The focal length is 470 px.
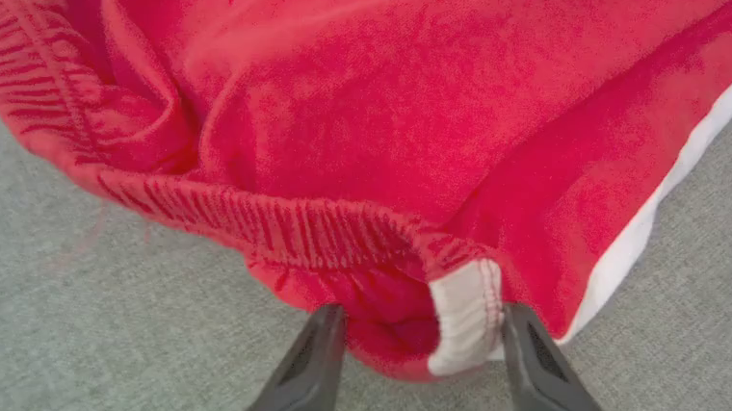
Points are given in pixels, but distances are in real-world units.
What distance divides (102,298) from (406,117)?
0.097 meters

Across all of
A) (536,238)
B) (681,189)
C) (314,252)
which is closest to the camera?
(314,252)

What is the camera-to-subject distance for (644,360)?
124 millimetres

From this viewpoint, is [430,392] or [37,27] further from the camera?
[37,27]

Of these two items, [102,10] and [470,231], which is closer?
[470,231]

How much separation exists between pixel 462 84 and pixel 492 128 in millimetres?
16

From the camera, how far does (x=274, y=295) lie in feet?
0.443

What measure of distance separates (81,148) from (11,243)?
37mm

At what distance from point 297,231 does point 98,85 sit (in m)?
0.078

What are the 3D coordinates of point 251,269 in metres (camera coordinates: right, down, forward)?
(-0.030, 0.017, 0.129)

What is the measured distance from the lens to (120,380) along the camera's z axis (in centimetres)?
12.2

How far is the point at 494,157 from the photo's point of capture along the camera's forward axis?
141mm

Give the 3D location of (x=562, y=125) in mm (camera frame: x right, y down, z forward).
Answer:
(66, -28, 158)

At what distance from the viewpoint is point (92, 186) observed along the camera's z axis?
0.128 metres

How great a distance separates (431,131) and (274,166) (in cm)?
4.5

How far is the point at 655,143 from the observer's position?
155 millimetres

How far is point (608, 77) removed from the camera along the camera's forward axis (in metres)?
0.157

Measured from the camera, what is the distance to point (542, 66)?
15.3 centimetres

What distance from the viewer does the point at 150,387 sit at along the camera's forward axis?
12.0 centimetres

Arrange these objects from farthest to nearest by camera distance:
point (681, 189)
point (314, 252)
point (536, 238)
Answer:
point (681, 189)
point (536, 238)
point (314, 252)

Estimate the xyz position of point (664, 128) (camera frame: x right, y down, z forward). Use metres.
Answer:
(0.106, -0.029, 0.159)

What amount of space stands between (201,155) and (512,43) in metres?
0.098
